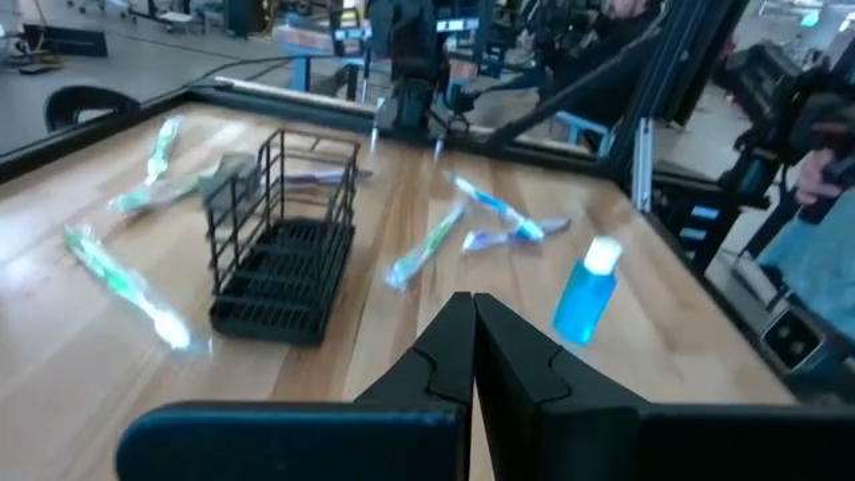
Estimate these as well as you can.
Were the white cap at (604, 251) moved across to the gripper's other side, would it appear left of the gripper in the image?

Yes

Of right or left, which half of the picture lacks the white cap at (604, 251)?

Left

